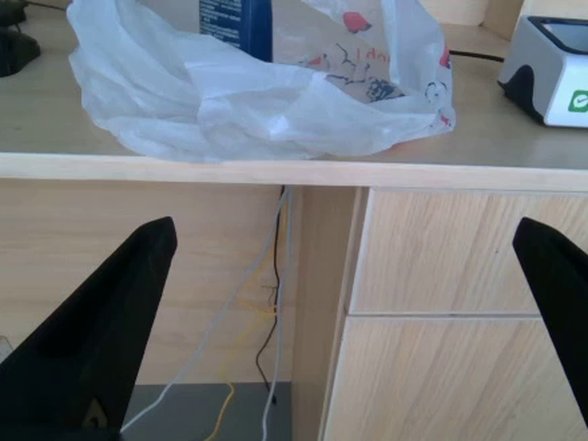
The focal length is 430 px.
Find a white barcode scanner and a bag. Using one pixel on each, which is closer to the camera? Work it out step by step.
White barcode scanner: pixel (585, 78), depth ≈ 34.0 cm
Bag: pixel (161, 106), depth ≈ 28.1 cm
Compare the depths: 28.1 < 34.0
Closer: bag
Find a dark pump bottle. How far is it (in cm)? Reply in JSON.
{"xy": [234, 19], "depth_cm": 30.2}
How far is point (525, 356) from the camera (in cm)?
40.4
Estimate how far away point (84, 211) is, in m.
0.834
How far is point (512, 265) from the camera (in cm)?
34.2
